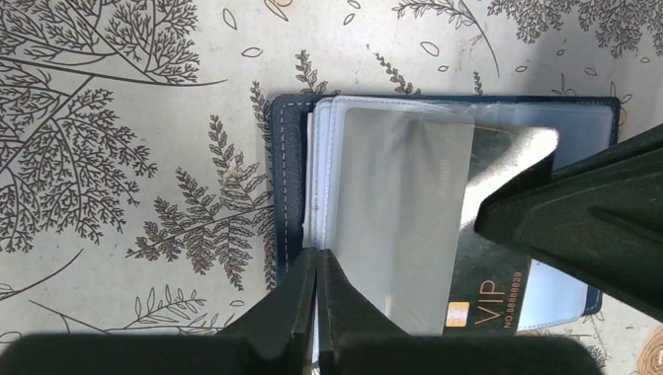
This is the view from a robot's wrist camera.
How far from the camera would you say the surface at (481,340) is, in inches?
1.3 inches or so.
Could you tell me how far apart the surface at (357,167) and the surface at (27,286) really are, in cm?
Straight line: 11.3 centimeters.
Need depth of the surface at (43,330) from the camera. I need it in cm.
The depth is 13.2 centimeters.
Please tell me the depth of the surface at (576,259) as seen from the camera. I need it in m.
The camera is 0.143 meters from the surface at (576,259).
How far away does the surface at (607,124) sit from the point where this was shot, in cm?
It's 18.3 centimeters away.
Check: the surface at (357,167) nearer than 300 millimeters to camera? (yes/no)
yes
